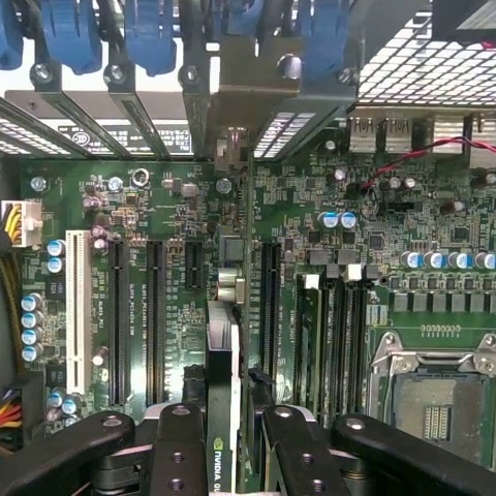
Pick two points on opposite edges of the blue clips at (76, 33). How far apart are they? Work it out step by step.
Real span ≈ 1.3 cm
Opposite edges: (46, 41), (97, 29)
Span in the image = √((97 - 46)² + (41 - 29)²) = 52 px
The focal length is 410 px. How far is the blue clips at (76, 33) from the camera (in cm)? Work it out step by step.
Distance from the camera = focal length × real span / span in the image = 410 × 1.3 / 52 = 10.2 cm
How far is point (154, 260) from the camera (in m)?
0.22
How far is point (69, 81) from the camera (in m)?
0.11
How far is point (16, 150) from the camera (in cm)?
19.2
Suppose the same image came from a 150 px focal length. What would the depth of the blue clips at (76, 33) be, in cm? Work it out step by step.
Distance from the camera = focal length × real span / span in the image = 150 × 1.3 / 52 = 3.8 cm
